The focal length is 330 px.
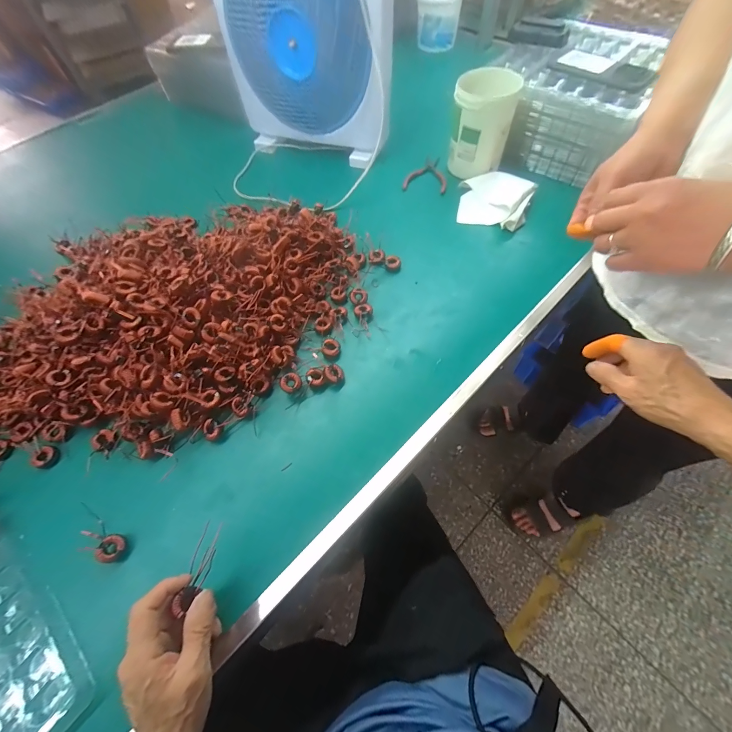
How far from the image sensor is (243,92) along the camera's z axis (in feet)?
2.29

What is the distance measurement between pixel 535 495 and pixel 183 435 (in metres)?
1.02

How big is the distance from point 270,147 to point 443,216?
1.450ft

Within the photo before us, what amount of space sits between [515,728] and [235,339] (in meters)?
0.53

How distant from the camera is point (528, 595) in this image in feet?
2.94

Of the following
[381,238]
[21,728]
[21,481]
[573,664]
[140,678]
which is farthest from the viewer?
[573,664]

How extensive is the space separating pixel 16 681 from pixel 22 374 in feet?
1.07

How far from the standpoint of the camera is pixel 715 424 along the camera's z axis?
27.7 cm

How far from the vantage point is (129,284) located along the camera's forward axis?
0.44 meters

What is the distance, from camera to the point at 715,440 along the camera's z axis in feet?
0.90

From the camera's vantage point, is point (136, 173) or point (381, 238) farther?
point (136, 173)

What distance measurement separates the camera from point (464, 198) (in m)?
0.60

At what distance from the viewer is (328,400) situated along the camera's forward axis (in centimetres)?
44.3

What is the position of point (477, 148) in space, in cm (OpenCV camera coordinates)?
(19.9, -38.9, 59.1)

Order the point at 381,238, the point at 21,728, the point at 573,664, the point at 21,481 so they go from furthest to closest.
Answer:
the point at 573,664
the point at 381,238
the point at 21,481
the point at 21,728

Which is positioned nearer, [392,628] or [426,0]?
[392,628]

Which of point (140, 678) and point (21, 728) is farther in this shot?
point (21, 728)

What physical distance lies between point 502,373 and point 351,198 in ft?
2.58

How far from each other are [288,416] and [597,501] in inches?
32.73

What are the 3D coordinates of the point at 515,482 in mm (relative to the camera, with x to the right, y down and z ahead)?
(478, 371, 1054)

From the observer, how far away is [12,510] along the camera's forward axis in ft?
1.27

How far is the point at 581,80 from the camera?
1.862ft

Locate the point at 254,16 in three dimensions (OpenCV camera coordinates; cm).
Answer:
(-19.6, -61.4, 58.2)
